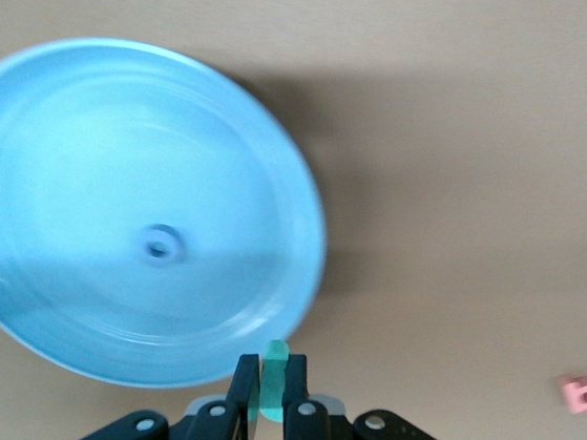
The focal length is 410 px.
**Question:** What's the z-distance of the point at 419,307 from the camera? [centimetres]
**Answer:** 26.2 centimetres

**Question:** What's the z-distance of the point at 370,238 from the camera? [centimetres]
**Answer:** 24.2 centimetres

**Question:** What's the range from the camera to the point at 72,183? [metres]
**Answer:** 0.222 metres

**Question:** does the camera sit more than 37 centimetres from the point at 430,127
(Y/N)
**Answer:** N

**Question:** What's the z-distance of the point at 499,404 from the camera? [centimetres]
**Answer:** 29.6 centimetres

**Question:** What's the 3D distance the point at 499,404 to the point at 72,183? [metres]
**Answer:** 0.323 metres

